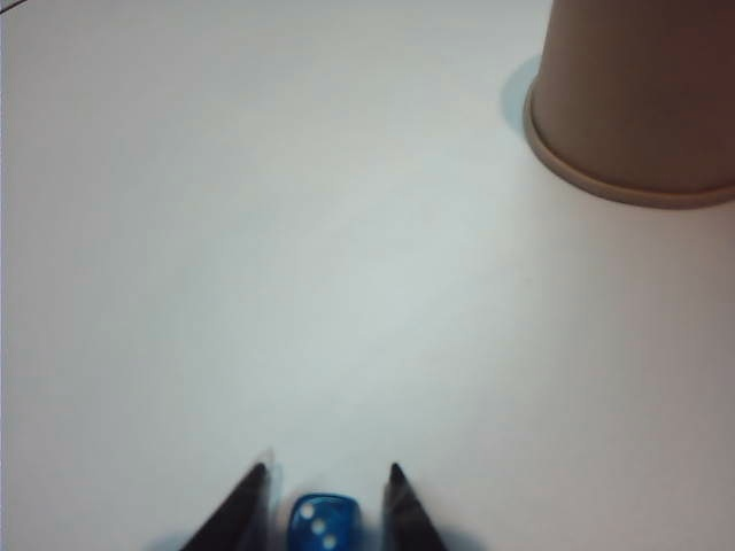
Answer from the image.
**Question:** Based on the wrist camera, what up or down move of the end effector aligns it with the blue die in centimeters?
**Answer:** 0.8 cm down

